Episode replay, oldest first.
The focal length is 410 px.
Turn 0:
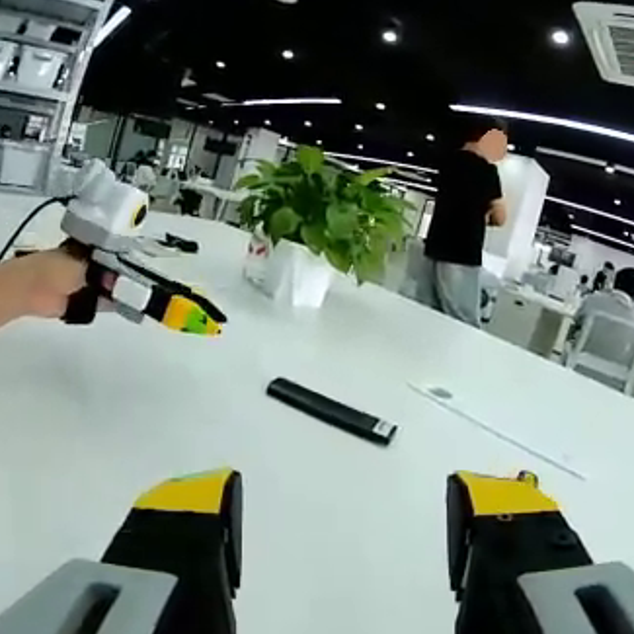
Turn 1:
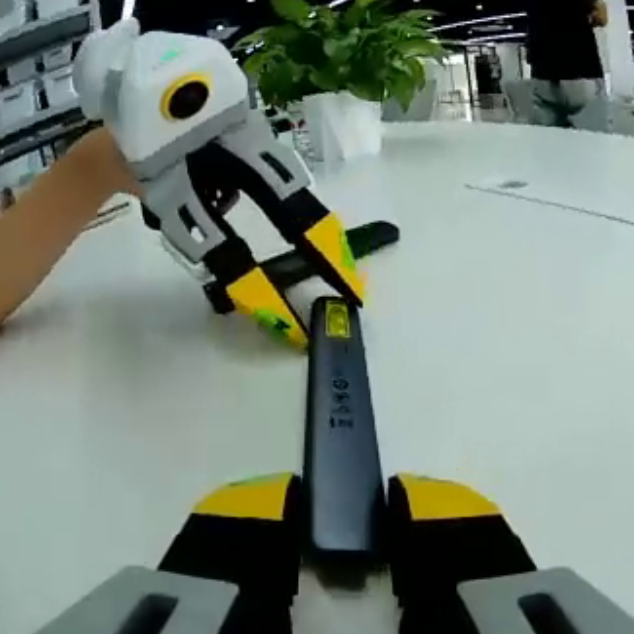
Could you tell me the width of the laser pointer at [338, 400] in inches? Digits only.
0.9
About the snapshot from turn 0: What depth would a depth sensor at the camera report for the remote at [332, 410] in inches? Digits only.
17.2
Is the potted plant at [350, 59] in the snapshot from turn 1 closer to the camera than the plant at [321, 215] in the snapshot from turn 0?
Yes.
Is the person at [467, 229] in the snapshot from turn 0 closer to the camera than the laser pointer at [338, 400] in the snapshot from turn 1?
No.
